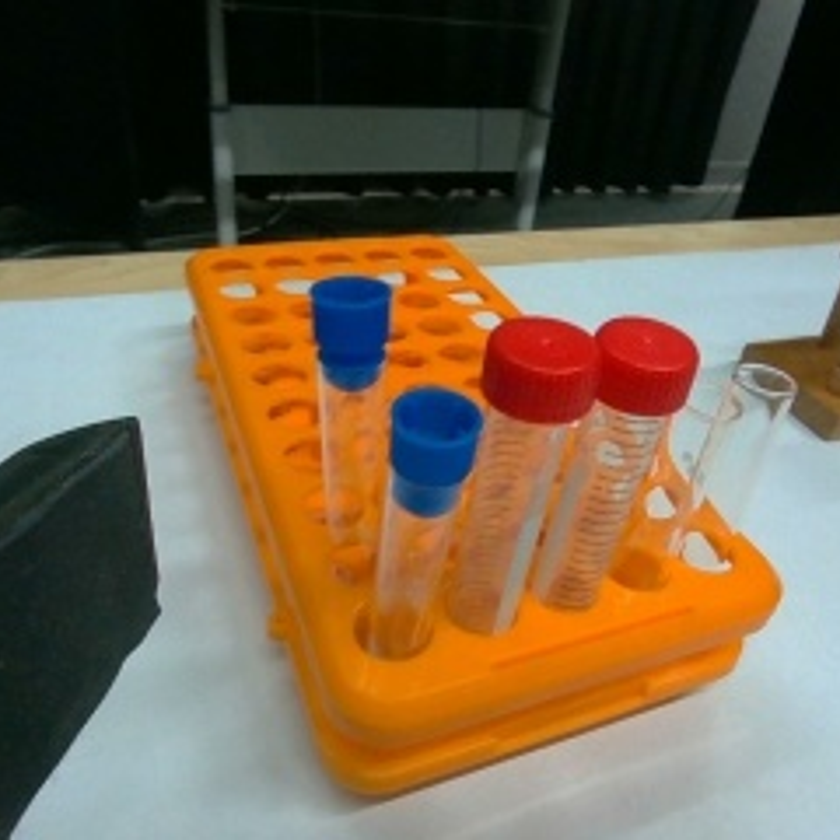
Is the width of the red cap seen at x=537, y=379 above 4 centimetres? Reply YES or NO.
NO.

